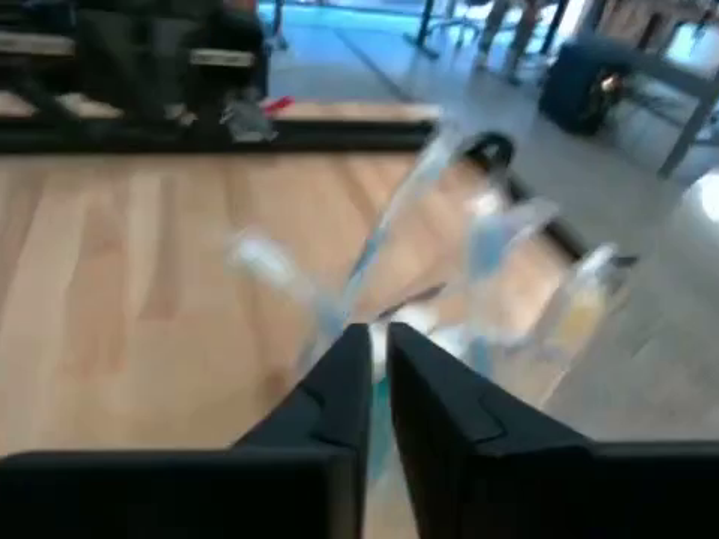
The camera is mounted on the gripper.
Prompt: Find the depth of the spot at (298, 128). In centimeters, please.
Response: 66 cm

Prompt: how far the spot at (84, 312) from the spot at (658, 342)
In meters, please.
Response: 0.38 m

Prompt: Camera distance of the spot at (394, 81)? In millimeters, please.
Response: 3461 mm

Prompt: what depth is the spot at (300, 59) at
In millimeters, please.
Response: 3502 mm

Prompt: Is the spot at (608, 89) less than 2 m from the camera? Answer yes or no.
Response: No

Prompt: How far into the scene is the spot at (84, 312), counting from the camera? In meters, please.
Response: 0.37 m

